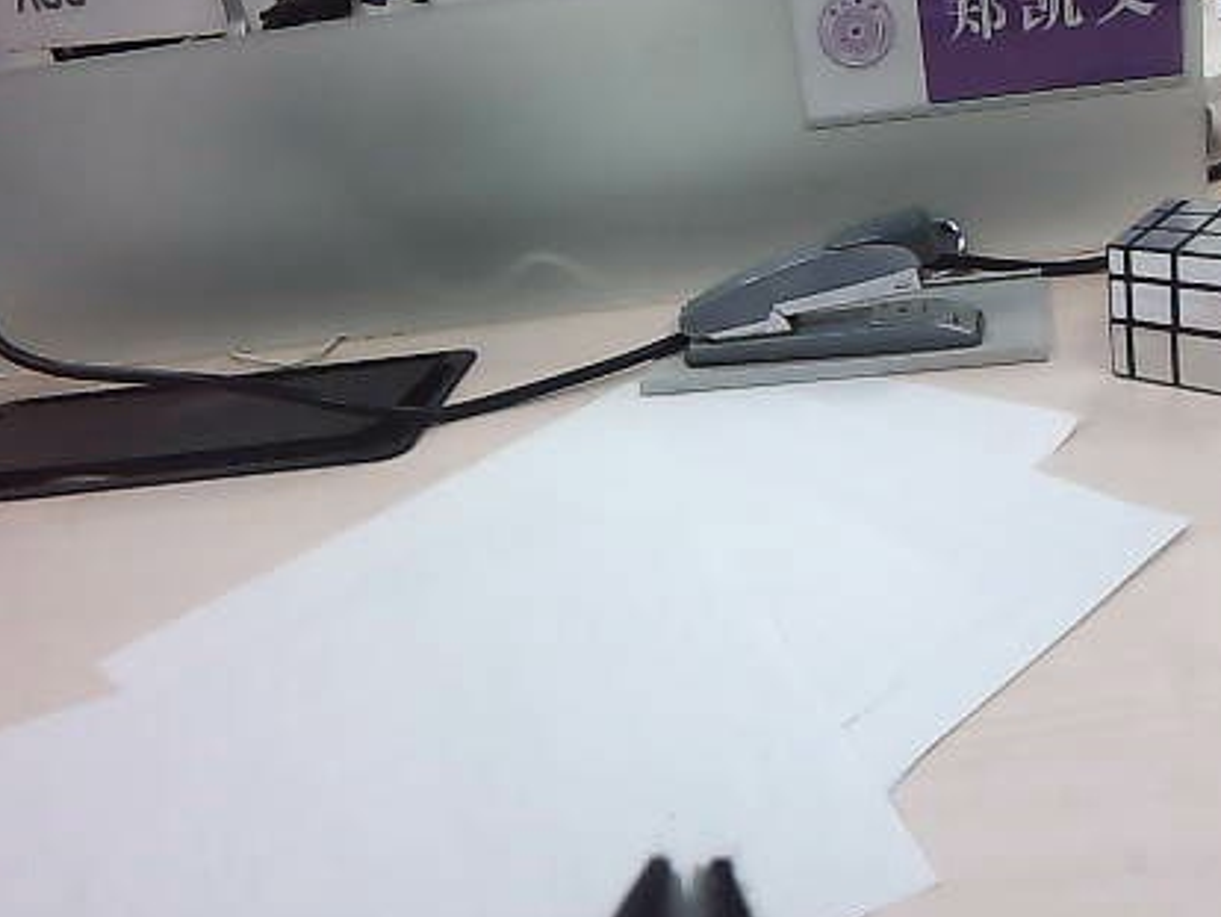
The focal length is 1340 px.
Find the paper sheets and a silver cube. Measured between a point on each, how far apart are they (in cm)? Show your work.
Paper sheets: at (532, 717), depth ≈ 40.0 cm
Silver cube: at (1207, 290), depth ≈ 50.5 cm
Gap in the image plane ≈ 26.7 cm
Depth gap = 50.5 − 40.0 = 10.5 cm
Total distance = √(gap in the image plane² + depth gap²) = √(26.7² + 10.5²) = 28.7 cm
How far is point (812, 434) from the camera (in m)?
0.541
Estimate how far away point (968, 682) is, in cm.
38.2
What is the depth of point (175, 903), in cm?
35.2
